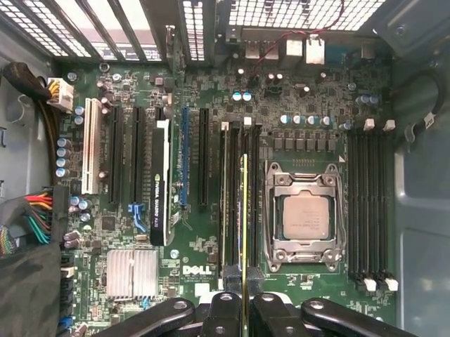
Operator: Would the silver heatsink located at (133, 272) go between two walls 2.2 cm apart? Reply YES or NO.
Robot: NO
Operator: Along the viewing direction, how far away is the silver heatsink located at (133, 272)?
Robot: About 24.4 cm
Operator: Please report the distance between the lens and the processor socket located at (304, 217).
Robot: About 25.8 cm
